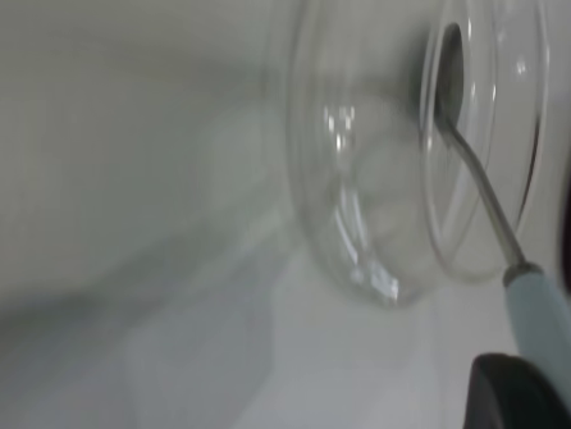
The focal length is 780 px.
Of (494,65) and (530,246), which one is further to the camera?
(530,246)

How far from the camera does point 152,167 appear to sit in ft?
0.421

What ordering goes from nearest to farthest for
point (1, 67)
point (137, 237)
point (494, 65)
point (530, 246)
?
point (1, 67) → point (137, 237) → point (494, 65) → point (530, 246)

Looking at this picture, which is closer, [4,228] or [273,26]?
[4,228]

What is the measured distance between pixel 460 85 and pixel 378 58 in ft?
0.157

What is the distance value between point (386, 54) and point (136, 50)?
0.082 meters

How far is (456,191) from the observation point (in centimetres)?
23.0

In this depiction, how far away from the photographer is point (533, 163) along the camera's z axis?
28.6 cm

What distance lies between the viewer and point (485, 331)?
26.9 centimetres

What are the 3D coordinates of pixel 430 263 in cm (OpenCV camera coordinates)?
(4.1, 1.4, 22.5)

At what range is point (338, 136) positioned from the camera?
17.5 cm

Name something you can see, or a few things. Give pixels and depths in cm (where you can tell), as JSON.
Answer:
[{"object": "lid", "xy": [373, 214], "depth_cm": 19.3}, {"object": "spoon", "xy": [546, 322]}]

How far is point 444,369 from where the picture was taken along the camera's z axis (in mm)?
245

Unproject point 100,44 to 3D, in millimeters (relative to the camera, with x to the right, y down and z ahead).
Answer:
(-27, -25, 116)

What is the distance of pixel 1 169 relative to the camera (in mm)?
104

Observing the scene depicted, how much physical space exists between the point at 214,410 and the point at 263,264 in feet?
0.099

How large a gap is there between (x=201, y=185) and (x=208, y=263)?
15mm

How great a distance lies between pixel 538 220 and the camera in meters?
0.298
